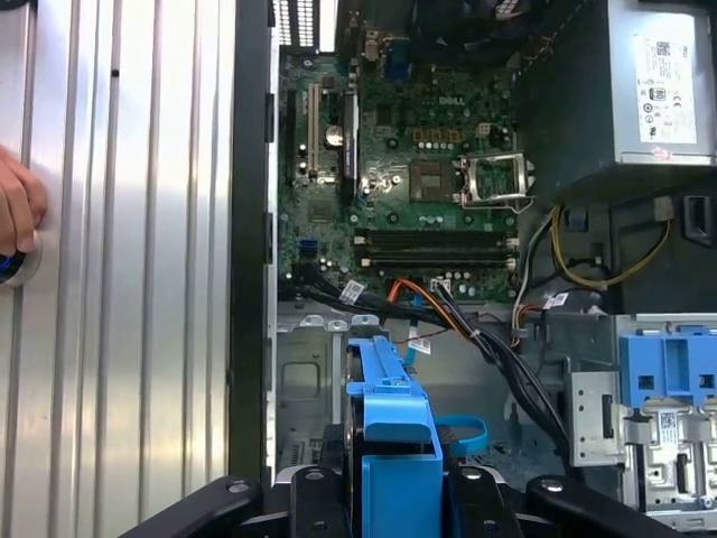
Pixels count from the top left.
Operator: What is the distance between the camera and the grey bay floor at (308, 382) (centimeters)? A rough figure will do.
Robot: It's roughly 43 cm from the lens.
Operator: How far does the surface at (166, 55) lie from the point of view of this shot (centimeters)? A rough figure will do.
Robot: 45 cm from the camera.
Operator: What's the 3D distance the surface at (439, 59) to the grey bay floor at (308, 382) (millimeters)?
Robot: Estimated: 324 mm.
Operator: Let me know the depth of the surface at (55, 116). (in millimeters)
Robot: 431 mm or so.
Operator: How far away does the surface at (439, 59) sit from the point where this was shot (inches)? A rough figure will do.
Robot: I'd say 16 in.
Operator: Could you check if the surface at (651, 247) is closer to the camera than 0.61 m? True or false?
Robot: True
